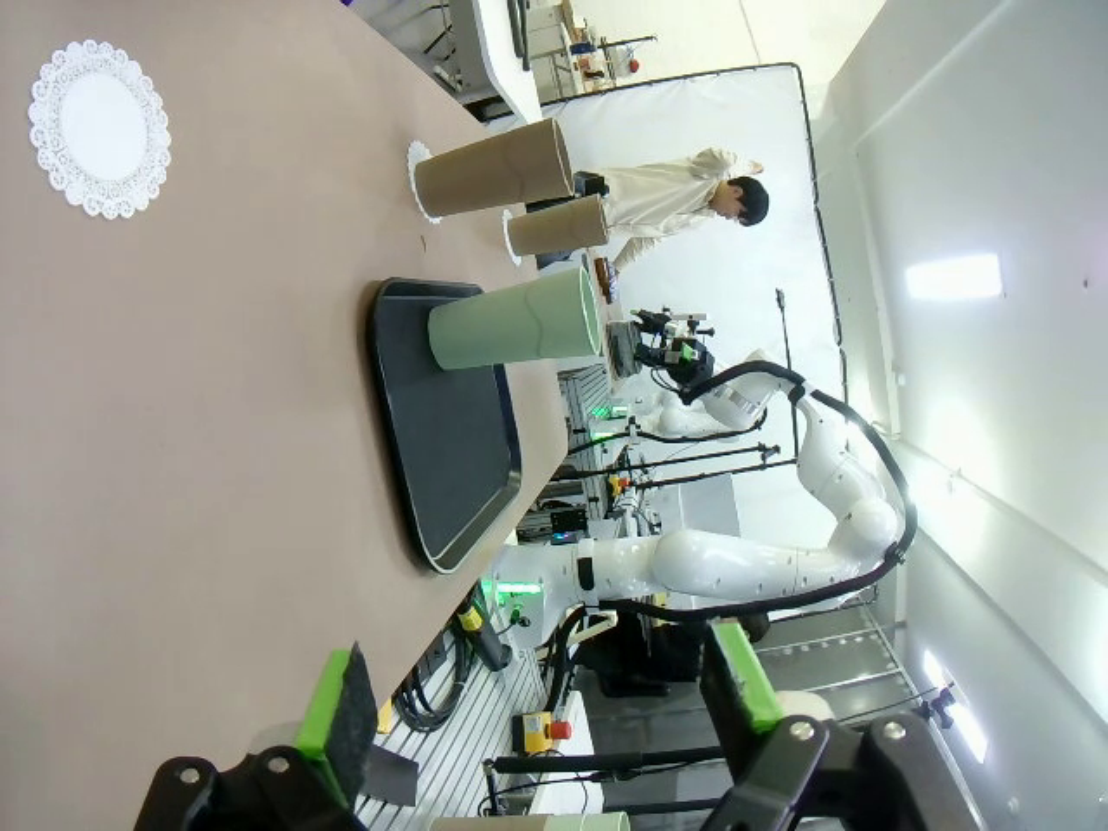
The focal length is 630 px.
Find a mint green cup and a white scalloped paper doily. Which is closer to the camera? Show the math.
Mint green cup: at (547, 315), depth ≈ 55.2 cm
White scalloped paper doily: at (97, 116), depth ≈ 21.6 cm
Compare the depths: 21.6 < 55.2
Closer to the camera: white scalloped paper doily
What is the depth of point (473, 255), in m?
0.85
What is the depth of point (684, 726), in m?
3.01
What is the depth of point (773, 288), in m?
3.41
